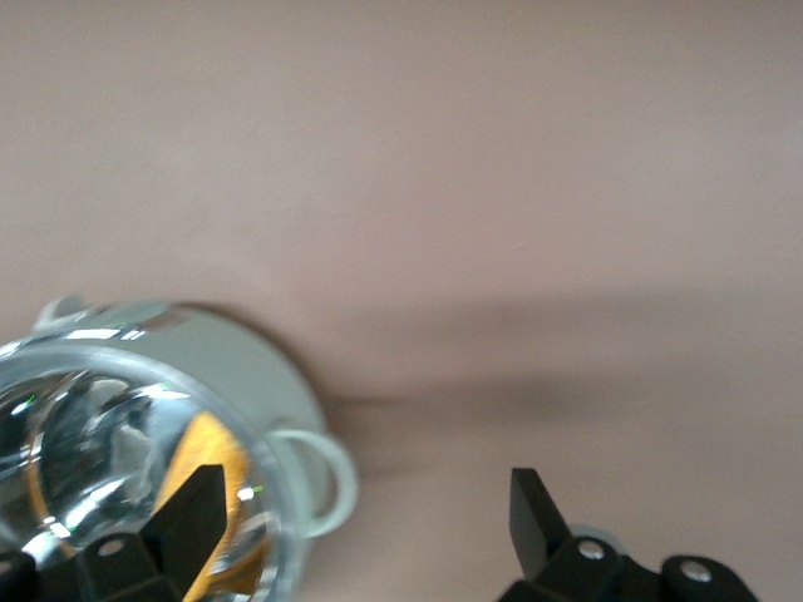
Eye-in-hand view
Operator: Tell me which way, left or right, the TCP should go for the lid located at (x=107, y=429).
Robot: Left!
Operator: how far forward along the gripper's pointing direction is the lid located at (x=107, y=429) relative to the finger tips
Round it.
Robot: Approx. 20 centimetres.
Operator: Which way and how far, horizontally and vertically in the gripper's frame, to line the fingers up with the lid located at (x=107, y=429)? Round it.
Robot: 21 centimetres left; 6 centimetres down.
